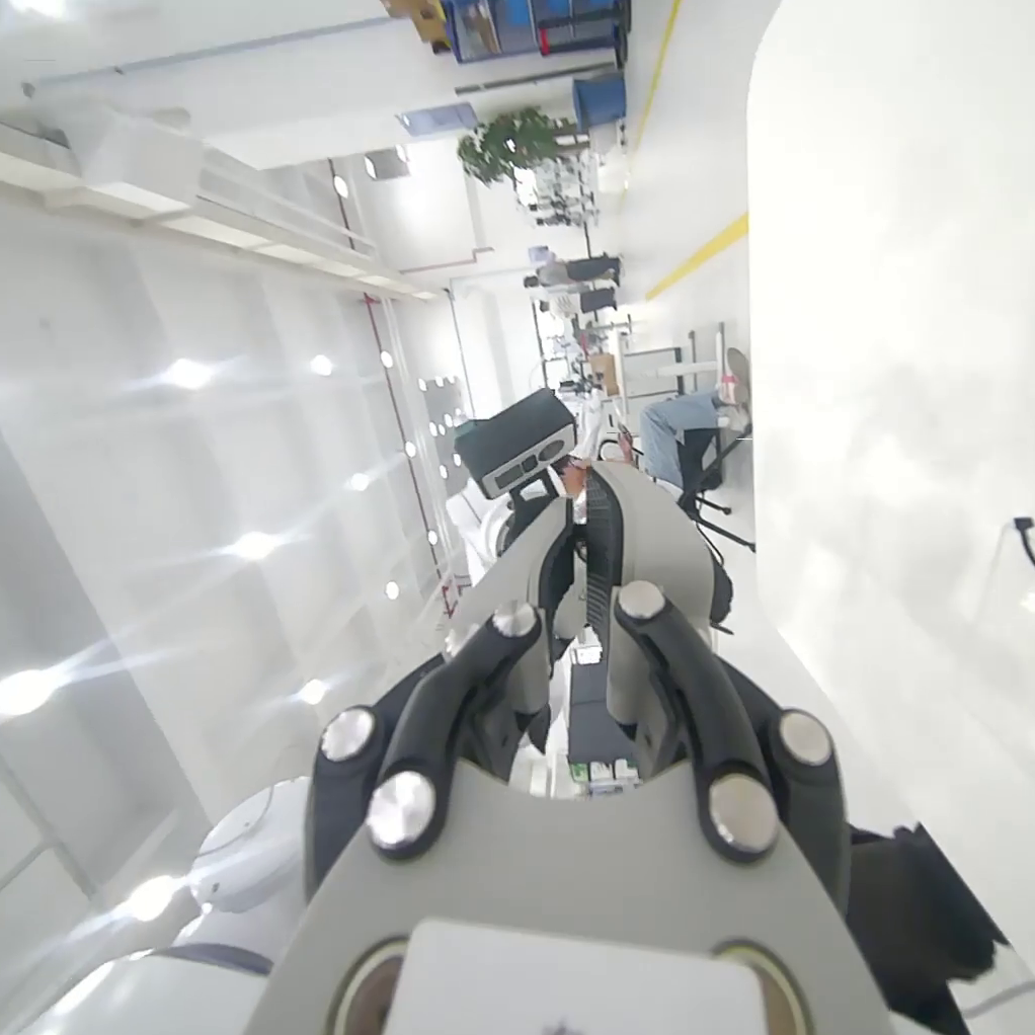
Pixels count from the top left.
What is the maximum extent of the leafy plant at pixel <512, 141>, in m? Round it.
Approximately 1.2 m
